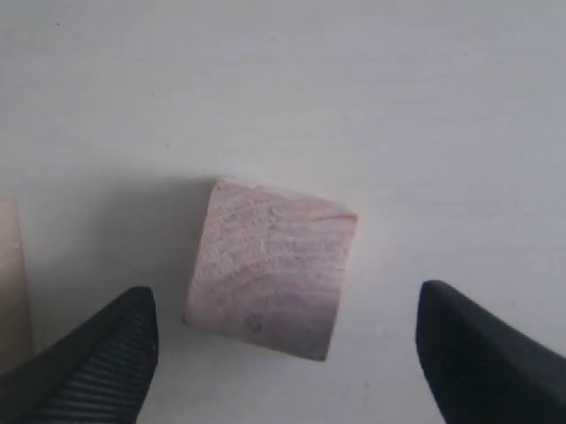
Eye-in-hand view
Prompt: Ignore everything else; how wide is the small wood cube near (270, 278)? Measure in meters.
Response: 0.039 meters

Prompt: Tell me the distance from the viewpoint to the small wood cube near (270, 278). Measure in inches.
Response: 4.5 inches

